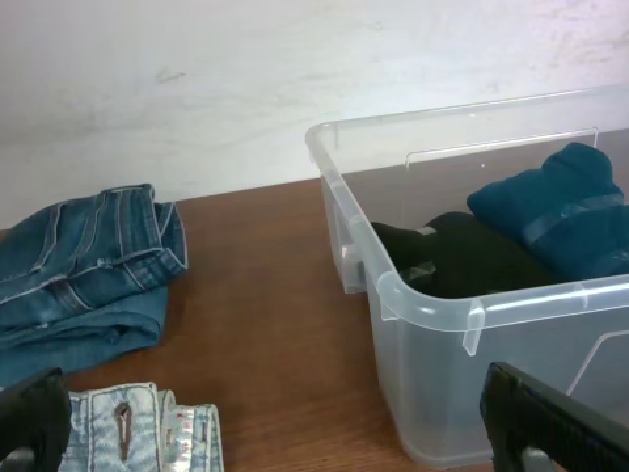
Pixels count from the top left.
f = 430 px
- the spot at column 505, row 311 or the spot at column 47, row 216 in front: The spot at column 505, row 311
- Distance (the spot at column 267, row 392, the spot at column 364, row 422): 7.1 centimeters
- foreground pick, the spot at column 267, row 392 vs the spot at column 569, row 108: The spot at column 267, row 392
- real distance the spot at column 253, row 139 to the spot at column 47, row 216: 27.7 centimeters
- estimated depth of the spot at column 495, row 147: 42.9 centimeters
- camera range to the spot at column 364, row 422: 28.1 centimeters
